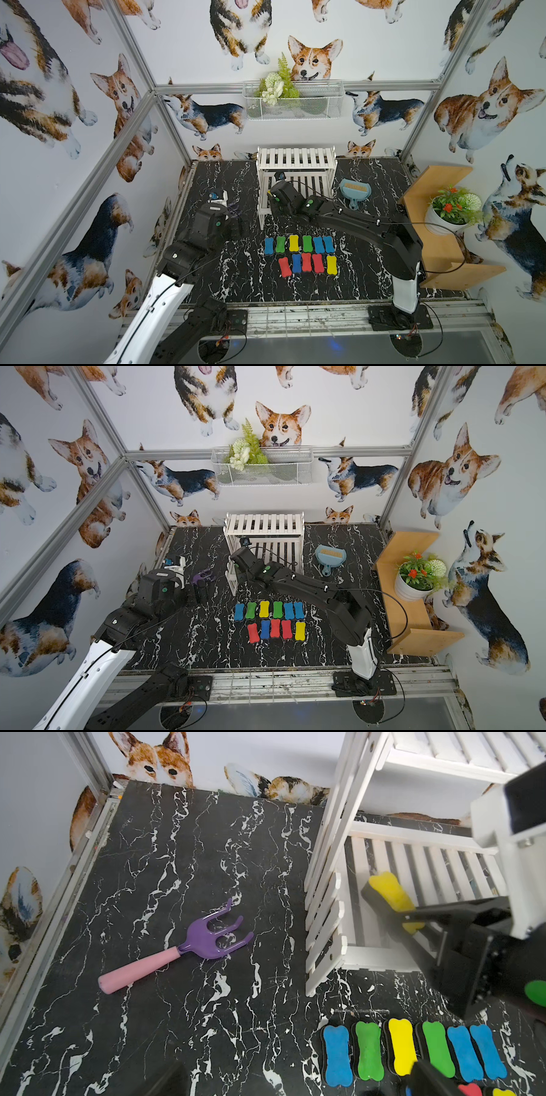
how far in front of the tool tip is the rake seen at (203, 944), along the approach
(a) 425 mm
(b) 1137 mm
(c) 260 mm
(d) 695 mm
(c) 260 mm
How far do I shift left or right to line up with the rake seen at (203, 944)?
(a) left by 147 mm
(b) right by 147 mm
(a) left by 147 mm
